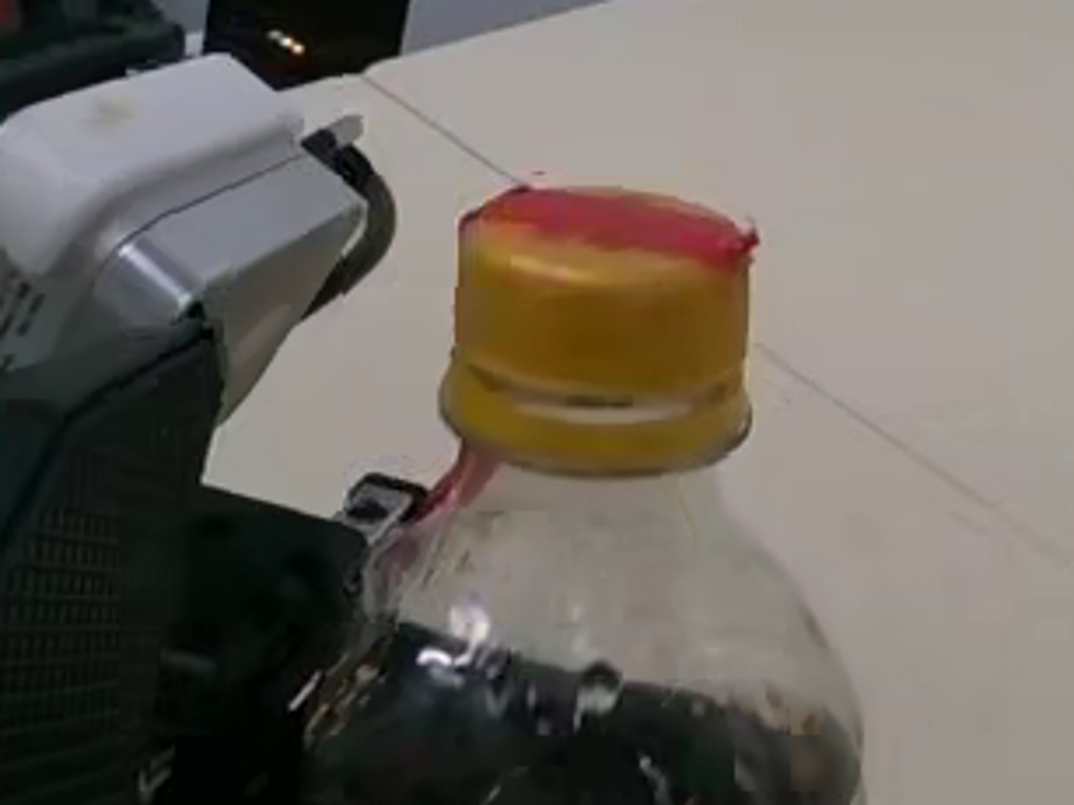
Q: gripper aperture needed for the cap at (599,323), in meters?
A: 0.026 m
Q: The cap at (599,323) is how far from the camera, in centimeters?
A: 11.9 cm
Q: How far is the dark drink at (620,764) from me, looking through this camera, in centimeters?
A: 12.9 cm
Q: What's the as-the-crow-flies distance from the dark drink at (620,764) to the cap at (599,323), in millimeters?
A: 44 mm
